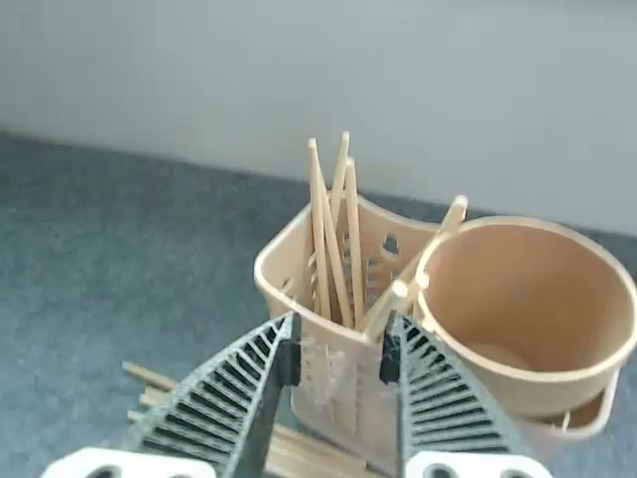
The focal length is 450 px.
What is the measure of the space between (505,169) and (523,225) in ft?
0.831

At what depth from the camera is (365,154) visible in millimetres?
449

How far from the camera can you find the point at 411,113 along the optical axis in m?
0.400

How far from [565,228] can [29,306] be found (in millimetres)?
493

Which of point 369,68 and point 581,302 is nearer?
point 581,302

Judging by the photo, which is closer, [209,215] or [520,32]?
[520,32]

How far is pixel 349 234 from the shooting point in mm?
236

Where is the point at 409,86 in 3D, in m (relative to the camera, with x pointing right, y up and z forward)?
(0.068, 0.130, 0.382)

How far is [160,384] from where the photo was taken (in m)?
0.328

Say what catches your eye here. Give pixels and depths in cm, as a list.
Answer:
- tan paper cup (523,300): 20.5 cm

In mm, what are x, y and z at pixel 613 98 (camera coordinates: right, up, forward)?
(214, 106, 339)

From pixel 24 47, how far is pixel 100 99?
0.089 metres

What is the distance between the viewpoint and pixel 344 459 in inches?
11.35

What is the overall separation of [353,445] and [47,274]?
1.024 feet

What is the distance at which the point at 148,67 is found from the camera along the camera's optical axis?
1.467ft

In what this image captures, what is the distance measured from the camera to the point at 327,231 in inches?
9.08

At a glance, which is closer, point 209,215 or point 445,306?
point 445,306

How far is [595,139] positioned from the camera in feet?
1.209
